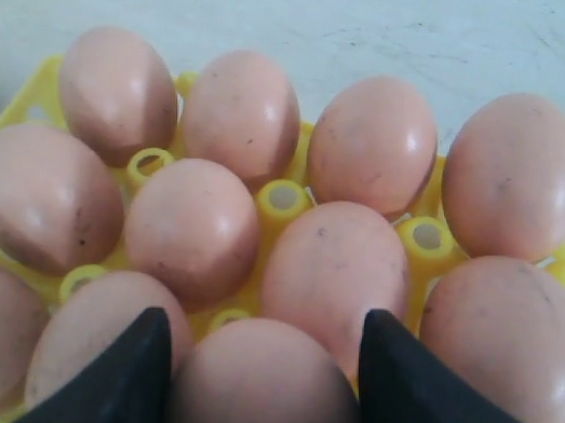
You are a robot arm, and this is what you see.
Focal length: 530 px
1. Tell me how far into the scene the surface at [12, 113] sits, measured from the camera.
20 centimeters
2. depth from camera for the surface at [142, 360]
9 centimeters
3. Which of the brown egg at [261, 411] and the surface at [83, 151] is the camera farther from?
the surface at [83, 151]
